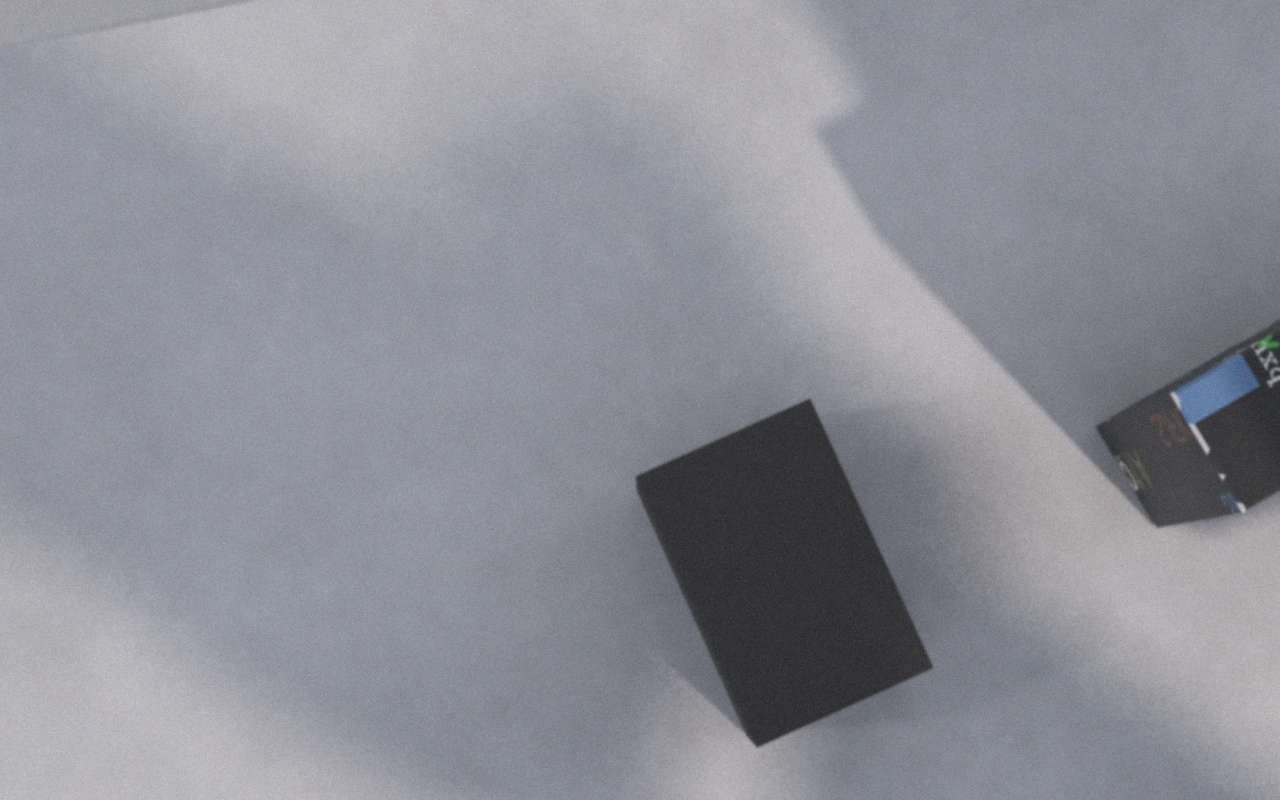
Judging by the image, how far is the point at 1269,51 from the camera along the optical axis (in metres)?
0.518

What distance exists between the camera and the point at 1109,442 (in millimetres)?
503

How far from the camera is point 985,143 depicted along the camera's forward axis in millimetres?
516

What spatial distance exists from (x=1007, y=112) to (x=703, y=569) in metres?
0.143

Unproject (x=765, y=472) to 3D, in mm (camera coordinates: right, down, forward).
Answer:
(27, 15, 456)

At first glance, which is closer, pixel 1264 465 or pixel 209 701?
pixel 1264 465

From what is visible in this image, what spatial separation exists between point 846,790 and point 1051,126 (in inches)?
6.50

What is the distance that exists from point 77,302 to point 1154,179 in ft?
0.849

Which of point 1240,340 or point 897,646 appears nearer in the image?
point 897,646

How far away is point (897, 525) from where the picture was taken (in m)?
0.506

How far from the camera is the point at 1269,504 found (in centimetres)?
50.7

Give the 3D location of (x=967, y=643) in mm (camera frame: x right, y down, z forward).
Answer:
(77, 57, 504)

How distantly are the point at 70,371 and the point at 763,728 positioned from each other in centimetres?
18.8

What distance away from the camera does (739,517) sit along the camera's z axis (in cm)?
45.5

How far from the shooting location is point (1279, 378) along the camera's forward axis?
1.425ft

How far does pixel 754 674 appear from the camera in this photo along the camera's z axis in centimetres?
45.2

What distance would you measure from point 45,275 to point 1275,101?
297 mm

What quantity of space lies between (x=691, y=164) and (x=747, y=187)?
15mm

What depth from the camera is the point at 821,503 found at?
455 millimetres

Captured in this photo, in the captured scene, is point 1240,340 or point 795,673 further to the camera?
point 1240,340

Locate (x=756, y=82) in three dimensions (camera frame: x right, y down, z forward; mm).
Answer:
(28, -76, 517)
